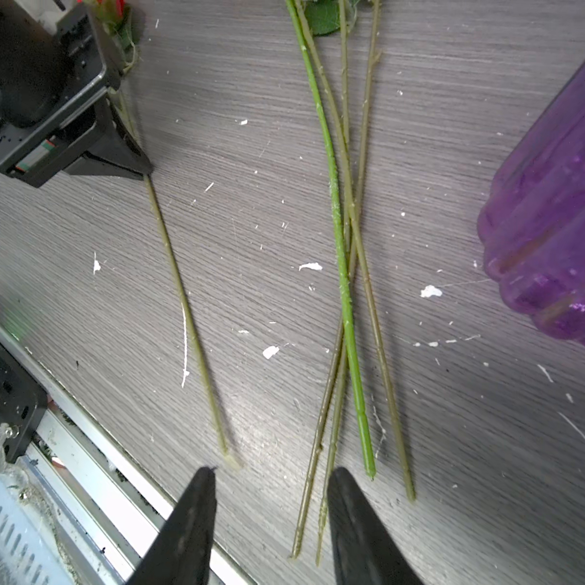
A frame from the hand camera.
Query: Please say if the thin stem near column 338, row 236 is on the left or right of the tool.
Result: right
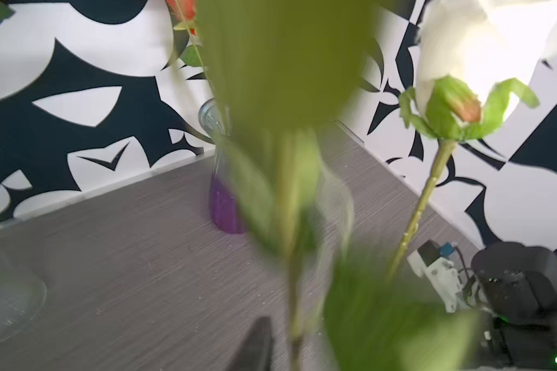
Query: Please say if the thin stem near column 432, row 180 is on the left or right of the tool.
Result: right
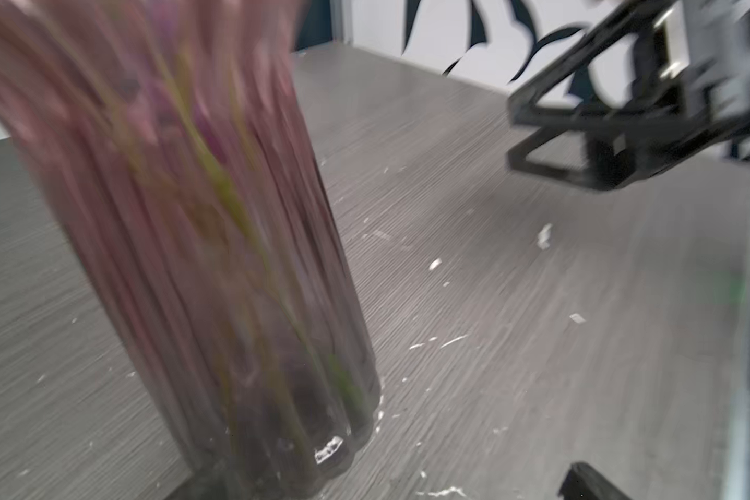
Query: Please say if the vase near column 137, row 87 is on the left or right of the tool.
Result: left
